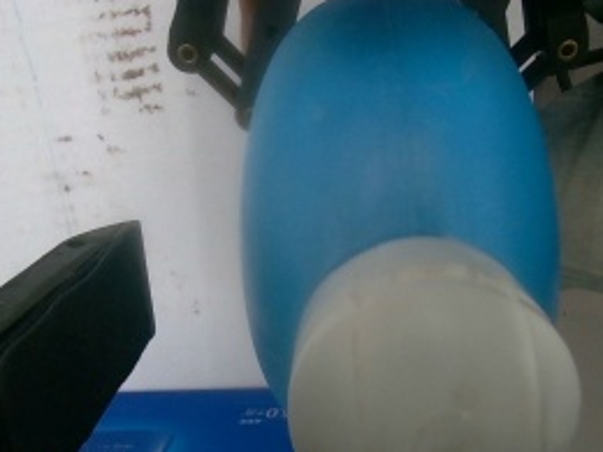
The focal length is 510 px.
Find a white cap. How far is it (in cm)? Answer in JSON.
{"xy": [434, 383], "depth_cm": 4.4}
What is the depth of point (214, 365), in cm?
35.3
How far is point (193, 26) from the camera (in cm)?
10.0
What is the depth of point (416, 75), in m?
0.067
